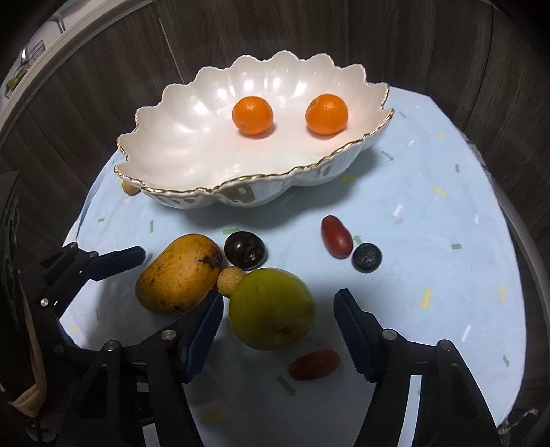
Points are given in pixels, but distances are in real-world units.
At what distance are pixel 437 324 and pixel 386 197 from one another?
0.11 metres

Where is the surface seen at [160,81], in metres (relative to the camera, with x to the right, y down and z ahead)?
(-0.265, -0.350, 0.326)

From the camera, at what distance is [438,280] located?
0.408 ft

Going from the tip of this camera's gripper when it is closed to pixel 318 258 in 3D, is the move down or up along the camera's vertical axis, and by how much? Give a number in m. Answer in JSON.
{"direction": "up", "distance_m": 0.021}

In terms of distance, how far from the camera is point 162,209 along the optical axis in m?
0.19

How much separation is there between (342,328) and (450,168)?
0.712ft

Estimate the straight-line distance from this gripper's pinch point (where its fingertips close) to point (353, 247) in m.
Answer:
0.07

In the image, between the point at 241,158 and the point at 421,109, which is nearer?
the point at 241,158

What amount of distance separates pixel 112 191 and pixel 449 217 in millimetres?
397

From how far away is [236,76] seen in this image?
0.24 meters

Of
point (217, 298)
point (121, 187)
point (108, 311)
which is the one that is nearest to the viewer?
point (217, 298)

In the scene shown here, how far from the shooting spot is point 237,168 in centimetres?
19.6

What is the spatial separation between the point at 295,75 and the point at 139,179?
0.794ft

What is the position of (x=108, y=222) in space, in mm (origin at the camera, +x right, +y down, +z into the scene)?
(-208, -18, 198)

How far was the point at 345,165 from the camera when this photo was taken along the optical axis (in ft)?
0.42

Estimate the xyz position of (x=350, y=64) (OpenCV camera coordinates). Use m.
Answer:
(0.204, -0.488, 0.426)

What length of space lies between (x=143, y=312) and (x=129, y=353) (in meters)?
0.10

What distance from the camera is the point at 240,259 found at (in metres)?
0.14

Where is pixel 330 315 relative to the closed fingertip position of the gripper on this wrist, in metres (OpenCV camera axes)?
(0.033, 0.015, 0.000)

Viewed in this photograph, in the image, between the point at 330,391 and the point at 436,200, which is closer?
the point at 330,391

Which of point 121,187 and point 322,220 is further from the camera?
point 121,187

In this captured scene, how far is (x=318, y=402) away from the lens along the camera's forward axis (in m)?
0.10

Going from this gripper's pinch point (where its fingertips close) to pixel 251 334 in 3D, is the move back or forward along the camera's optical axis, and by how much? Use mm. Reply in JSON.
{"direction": "back", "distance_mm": 32}

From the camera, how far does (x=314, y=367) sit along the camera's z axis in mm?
105

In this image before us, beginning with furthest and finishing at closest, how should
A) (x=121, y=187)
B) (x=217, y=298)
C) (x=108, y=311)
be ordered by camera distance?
(x=121, y=187) > (x=108, y=311) > (x=217, y=298)

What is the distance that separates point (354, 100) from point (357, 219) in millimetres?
141

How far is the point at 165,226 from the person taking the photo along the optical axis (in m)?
0.18
